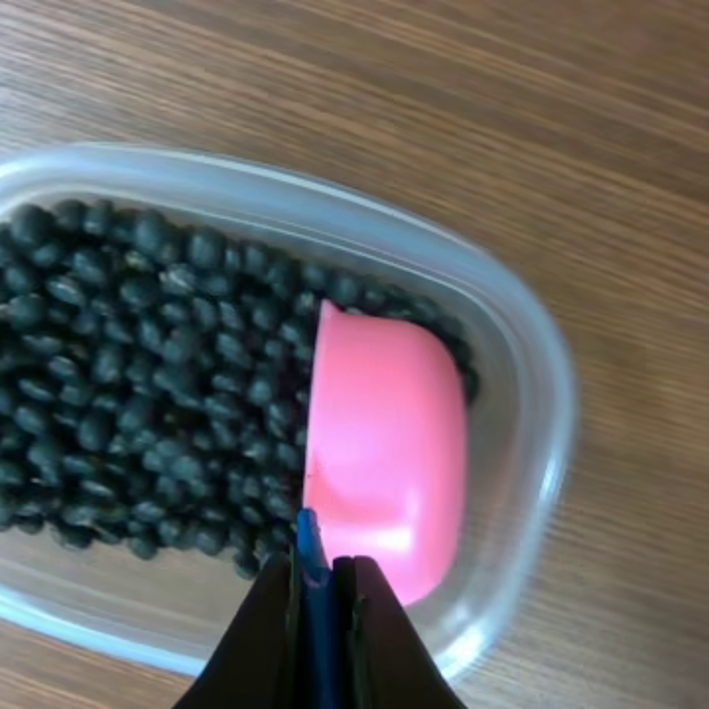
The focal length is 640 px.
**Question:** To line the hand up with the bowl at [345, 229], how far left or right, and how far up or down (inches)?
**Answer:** Needs 0.2 inches to the right and 1.4 inches up to point at the bowl at [345, 229].

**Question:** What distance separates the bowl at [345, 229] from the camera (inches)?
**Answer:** 5.7 inches from the camera.

